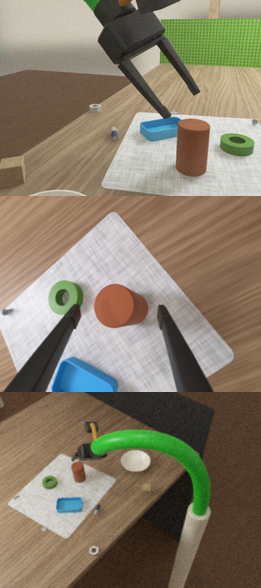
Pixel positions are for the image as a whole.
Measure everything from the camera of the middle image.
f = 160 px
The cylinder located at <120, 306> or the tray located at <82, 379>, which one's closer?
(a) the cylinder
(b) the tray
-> a
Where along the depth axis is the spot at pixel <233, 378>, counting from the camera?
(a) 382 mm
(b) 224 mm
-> b
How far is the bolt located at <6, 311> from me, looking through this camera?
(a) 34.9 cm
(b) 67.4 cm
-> a
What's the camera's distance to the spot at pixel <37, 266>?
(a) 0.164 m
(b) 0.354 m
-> b
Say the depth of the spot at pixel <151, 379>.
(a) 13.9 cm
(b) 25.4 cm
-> b
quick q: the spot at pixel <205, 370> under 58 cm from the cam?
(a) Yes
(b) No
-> a
